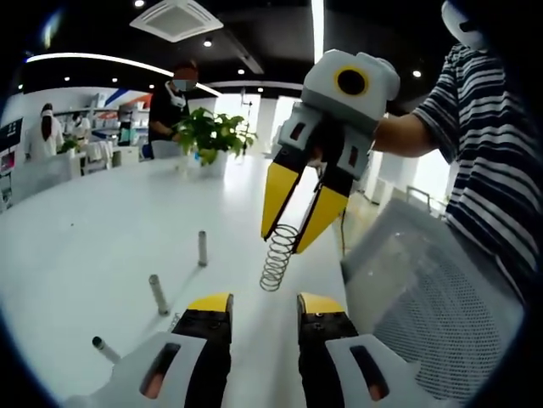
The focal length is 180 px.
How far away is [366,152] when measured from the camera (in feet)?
0.44

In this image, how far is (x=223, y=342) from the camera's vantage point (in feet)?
0.20

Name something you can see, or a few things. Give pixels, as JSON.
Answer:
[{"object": "spring", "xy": [279, 257]}]

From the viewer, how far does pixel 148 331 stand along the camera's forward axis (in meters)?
0.13

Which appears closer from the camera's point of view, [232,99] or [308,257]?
[308,257]

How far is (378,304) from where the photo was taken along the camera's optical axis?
210 mm

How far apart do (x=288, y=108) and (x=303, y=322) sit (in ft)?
16.82

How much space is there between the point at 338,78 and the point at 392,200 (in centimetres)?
25.7

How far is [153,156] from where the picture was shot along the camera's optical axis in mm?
1159

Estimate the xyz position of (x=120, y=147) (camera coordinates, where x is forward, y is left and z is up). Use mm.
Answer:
(1993, 2320, 1001)

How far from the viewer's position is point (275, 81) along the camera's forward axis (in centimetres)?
376.3

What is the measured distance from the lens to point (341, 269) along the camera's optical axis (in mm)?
328

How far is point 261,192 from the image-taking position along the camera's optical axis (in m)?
0.69

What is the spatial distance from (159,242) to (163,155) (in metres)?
1.19

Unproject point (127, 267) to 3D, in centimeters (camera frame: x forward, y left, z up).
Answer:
(20.6, 21.8, -8.8)

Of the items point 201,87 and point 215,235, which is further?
point 201,87

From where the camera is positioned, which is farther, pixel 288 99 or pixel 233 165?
pixel 288 99

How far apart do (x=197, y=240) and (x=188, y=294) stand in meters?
0.14
